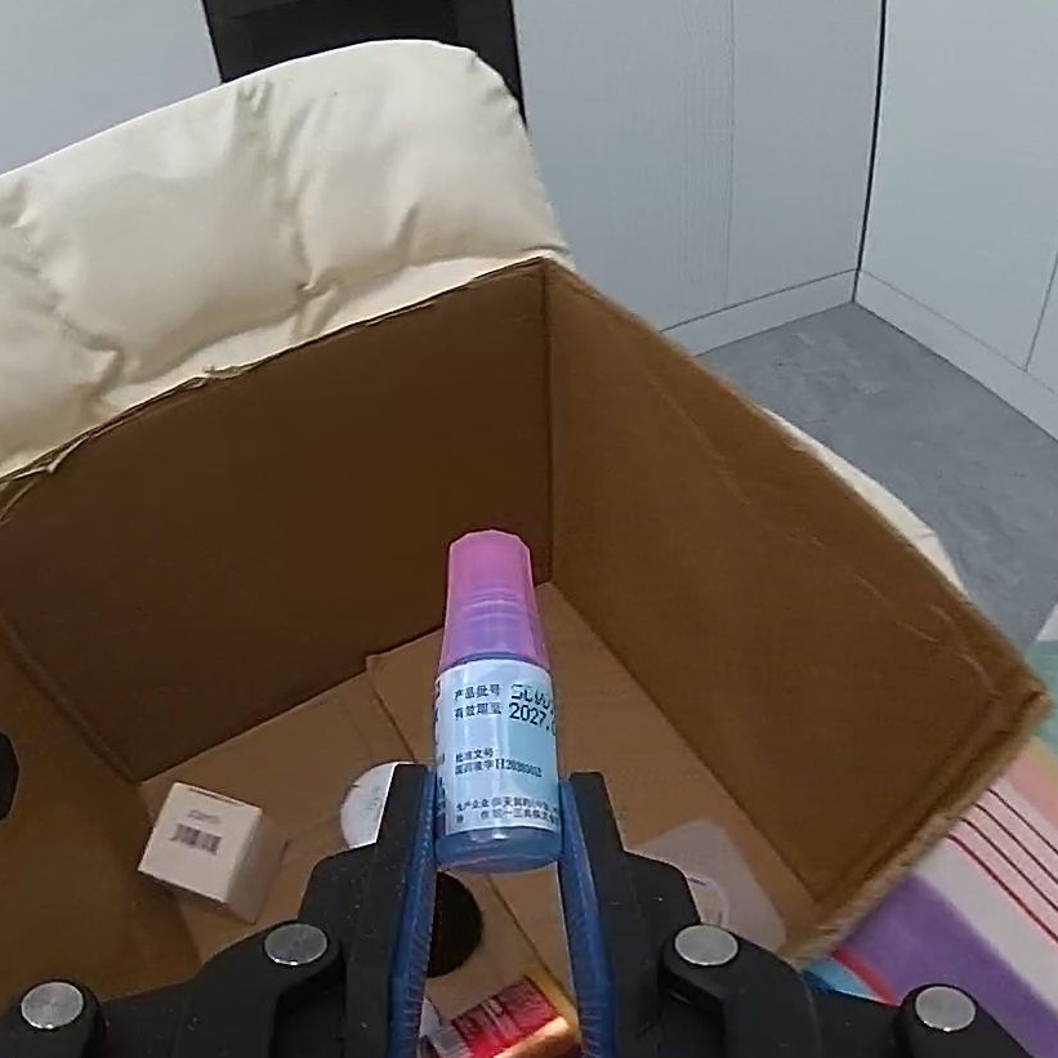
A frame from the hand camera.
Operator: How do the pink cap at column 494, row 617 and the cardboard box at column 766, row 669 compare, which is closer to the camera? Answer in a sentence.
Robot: Looking at the pink cap at column 494, row 617 and the cardboard box at column 766, row 669, the camera sits closer to the pink cap.
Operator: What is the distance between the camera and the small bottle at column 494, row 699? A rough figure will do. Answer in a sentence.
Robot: The scene depth at the small bottle at column 494, row 699 is 5 inches.
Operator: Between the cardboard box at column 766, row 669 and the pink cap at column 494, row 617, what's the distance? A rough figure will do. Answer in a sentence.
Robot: As the crow flies, the cardboard box at column 766, row 669 to the pink cap at column 494, row 617 is 9 inches.
